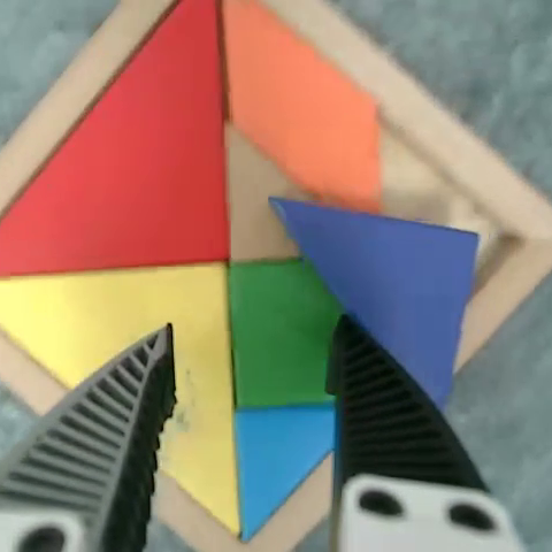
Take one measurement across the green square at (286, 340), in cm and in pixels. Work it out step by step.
True span: about 3.6 cm
Opposite edges: (283, 261), (290, 404)
Apparent span = sqrt((290 - 283)^2 + (404 - 261)^2) = 143 px
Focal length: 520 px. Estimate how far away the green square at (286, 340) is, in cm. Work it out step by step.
Distance = focal length * true span / apparent span = 520 * 3.6 / 143 = 13.1 cm
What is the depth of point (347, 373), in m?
0.107
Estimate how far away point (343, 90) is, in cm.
12.4
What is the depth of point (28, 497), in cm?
7.8
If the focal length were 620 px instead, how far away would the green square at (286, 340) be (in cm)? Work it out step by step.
Distance = focal length * true span / apparent span = 620 * 3.6 / 143 = 15.6 cm
